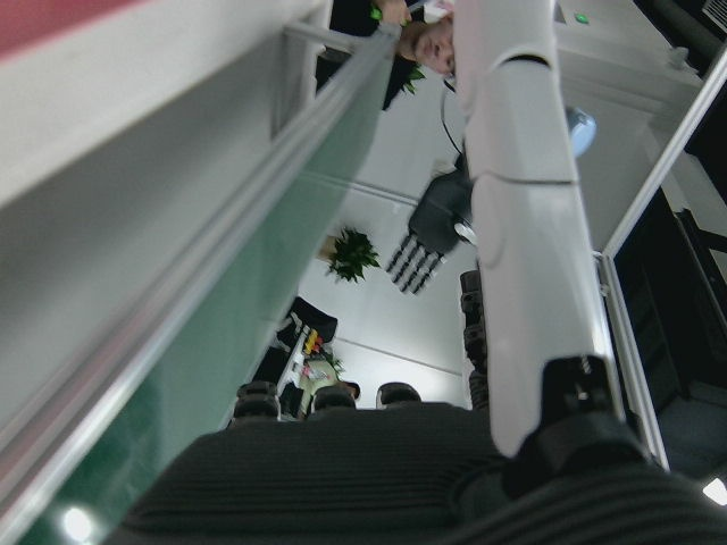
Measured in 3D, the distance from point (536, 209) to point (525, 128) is 3.3 cm.
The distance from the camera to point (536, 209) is 14.1 cm.
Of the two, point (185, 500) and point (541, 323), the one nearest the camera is point (185, 500).
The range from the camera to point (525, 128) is 16.0 cm.
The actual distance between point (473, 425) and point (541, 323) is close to 2.9 cm.
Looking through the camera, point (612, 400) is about 10.9 cm away.
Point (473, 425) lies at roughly 12.1 cm from the camera.
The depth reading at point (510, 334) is 12.8 cm.
